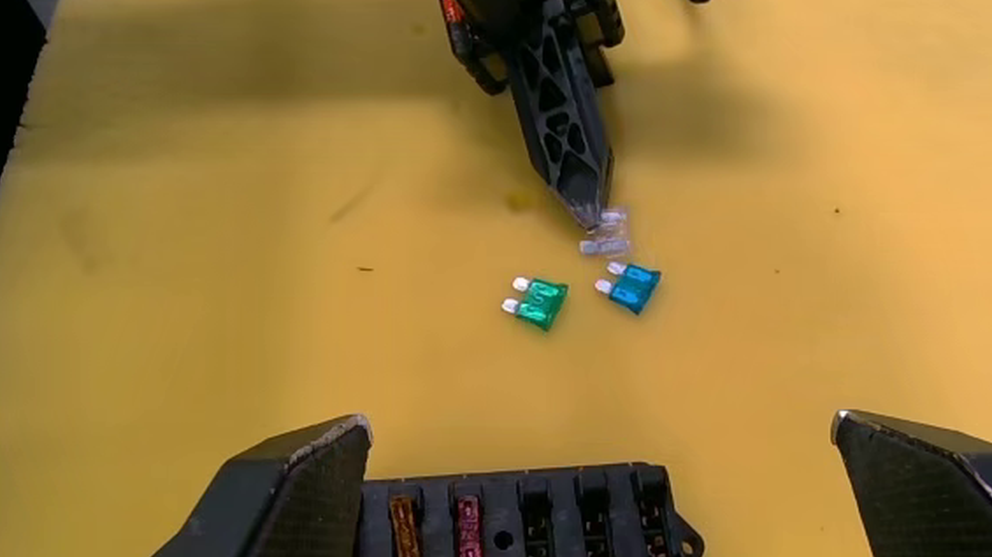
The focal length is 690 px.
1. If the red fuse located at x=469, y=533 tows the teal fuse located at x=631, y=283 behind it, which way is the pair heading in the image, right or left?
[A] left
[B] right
[A]
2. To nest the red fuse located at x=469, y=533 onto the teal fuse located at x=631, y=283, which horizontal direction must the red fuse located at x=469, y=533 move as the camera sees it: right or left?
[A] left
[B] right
[B]
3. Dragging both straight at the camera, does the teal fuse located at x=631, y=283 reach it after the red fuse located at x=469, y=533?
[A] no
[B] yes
[B]
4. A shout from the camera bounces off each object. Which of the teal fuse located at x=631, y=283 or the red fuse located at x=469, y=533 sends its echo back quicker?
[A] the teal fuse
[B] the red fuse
[B]
